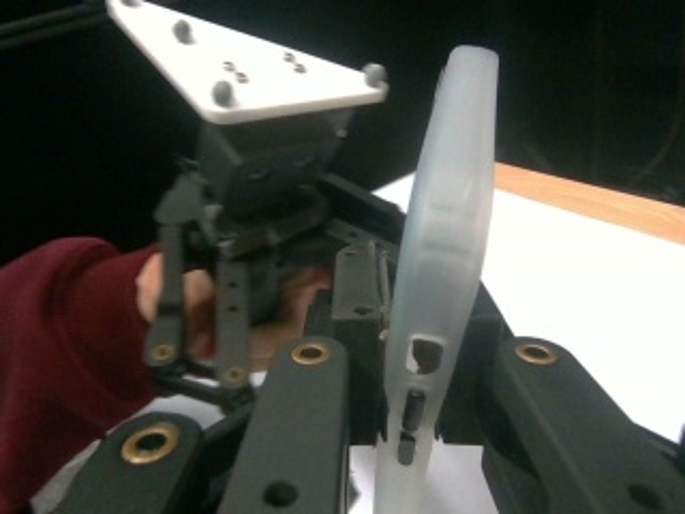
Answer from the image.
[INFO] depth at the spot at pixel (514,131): 160.7 centimeters
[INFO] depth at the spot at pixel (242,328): 15.0 centimeters
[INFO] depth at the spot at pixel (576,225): 47.7 centimeters
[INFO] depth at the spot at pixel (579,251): 43.9 centimeters
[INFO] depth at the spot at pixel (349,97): 14.5 centimeters
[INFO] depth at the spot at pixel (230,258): 16.9 centimeters
